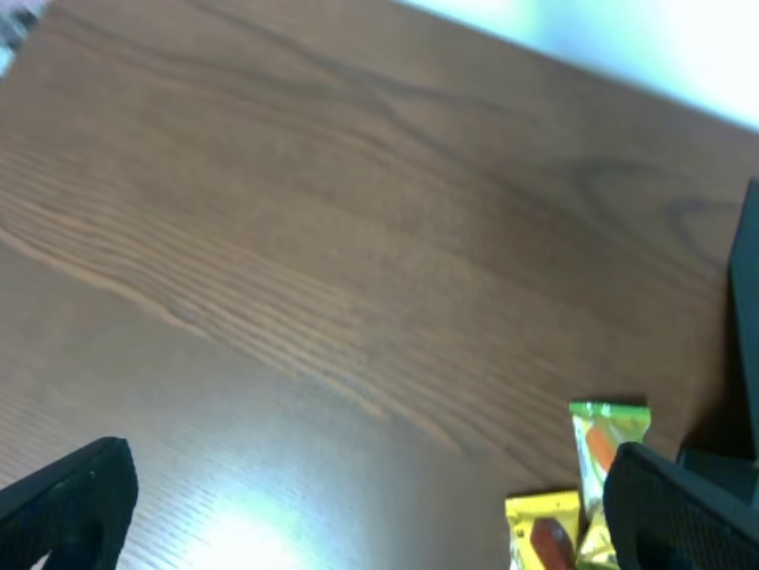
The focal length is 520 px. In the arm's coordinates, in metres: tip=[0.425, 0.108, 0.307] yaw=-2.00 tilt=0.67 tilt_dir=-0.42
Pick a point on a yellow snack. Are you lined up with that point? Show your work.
Yellow snack: pixel (543, 515)
Spot straight below the gripper: (367, 414)
Error right in the image ≈ 0.130 m
Error up in the image ≈ -0.072 m
Image right, in the arm's axes = (cos(yaw), sin(yaw)) = (cos(-2.00), sin(-2.00)) = (-0.416, -0.909)
Image up, in the arm's axes = (-sin(yaw), cos(yaw)) = (0.909, -0.416)
Move = error right × image right + error up × image up = 0.130 × (-0.416, -0.909) + (-0.072) × (0.909, -0.416) = (-0.120, -0.088) m
Goal = tip + move = (0.425, 0.108) + (-0.120, -0.088) = (0.305, 0.020) m
Length of the move = √((-0.120)² + (-0.088)²) = 0.149 m
Lined up (within 0.02 m)? 0.149 ≥ 0.02, so no
